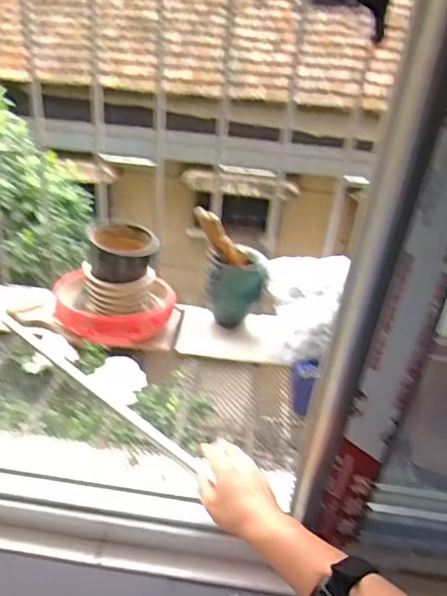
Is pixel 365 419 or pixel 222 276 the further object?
pixel 222 276

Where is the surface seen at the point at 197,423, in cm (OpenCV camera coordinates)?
(-4.1, 20.2, 85.2)

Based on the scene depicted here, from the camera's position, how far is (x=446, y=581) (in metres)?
0.56

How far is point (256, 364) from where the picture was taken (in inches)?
37.16

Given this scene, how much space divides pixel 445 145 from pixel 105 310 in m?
0.76

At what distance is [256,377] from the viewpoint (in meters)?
0.92

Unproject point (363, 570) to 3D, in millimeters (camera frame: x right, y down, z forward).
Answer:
(112, 217, 415)

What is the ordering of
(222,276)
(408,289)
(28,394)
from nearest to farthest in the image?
(408,289) → (28,394) → (222,276)

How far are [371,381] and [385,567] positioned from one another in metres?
0.25

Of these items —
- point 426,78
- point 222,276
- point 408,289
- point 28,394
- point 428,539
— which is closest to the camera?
point 426,78

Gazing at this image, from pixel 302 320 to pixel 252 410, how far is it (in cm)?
17.5

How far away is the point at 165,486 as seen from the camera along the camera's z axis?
680 mm

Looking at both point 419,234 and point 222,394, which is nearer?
point 419,234

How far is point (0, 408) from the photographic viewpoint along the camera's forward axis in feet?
2.67

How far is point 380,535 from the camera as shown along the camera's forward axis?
1.859 ft

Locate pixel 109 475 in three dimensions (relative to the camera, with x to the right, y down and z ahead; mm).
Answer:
(-154, 239, 700)

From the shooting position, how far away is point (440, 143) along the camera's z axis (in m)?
0.37

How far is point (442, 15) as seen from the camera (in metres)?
0.35

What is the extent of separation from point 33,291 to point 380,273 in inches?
35.98

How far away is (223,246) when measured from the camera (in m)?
1.00

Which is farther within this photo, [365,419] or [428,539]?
[428,539]

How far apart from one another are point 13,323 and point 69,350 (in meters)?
0.12

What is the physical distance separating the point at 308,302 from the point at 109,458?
0.41 m
